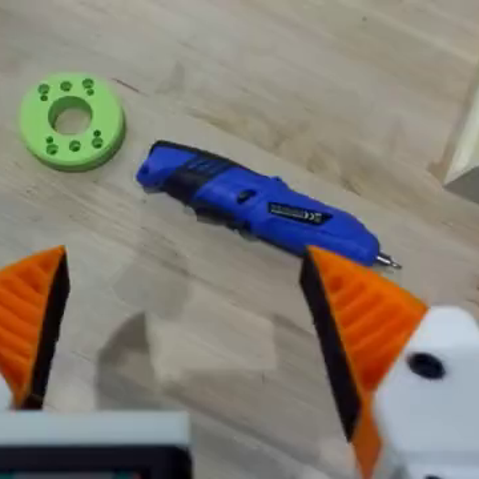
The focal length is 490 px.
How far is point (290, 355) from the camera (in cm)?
39.7
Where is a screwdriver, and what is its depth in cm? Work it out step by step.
Location: (256, 212)
Edges: (143, 162), (383, 252)
Apparent span = sqrt((383 - 143)**2 + (252 - 162)**2) = 256 px
Physical span ~ 20.5 cm
Distance = focal length * physical span / apparent span = 490 * 20.5 / 256 = 39.2 cm
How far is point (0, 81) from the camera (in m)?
0.445
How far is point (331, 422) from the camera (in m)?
0.386
